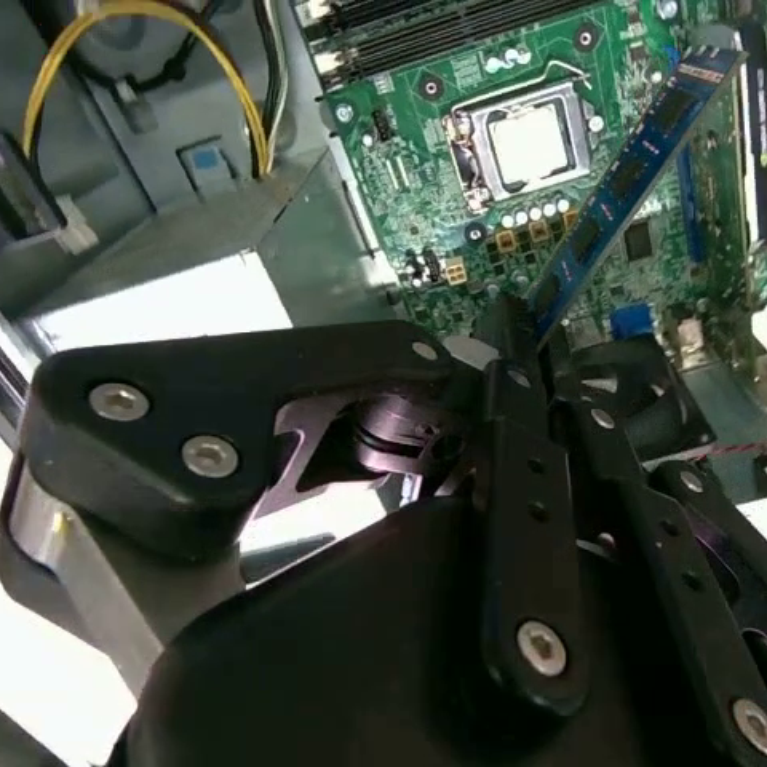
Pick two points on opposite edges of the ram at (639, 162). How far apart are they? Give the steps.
Physical size: about 7.2 cm
Edges: (536, 313), (717, 48)
Size in pixels = sqrt((717 - 536)^2 + (313 - 48)^2) = 321 px
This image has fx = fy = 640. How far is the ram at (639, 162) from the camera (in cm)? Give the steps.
Distance from the camera = focal length * physical size / size in pixels = 640 * 7.2 / 321 = 14.4 cm
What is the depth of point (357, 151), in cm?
31.2
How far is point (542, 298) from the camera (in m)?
0.162
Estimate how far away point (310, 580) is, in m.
0.070
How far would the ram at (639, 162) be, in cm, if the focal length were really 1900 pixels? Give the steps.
Distance from the camera = focal length * physical size / size in pixels = 1900 * 7.2 / 321 = 42.6 cm
